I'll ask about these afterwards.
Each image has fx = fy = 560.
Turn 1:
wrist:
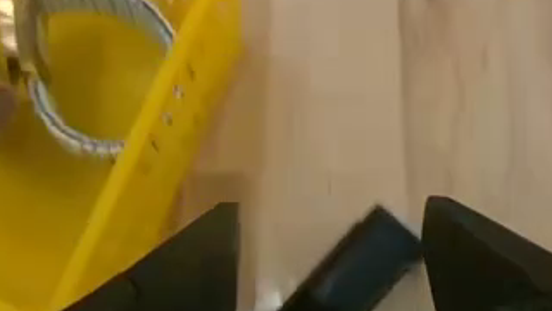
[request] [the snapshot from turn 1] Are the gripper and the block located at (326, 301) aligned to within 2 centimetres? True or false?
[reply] false
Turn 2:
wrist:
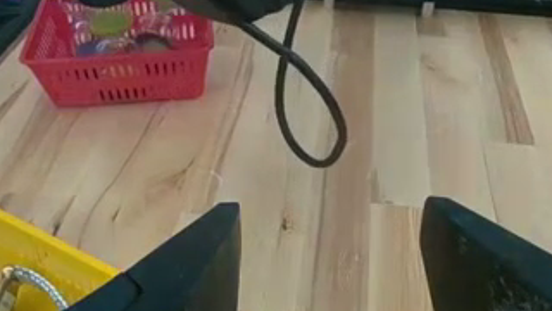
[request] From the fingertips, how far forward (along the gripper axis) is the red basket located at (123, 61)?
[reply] 33.9 centimetres
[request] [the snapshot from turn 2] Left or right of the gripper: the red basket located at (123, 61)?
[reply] left
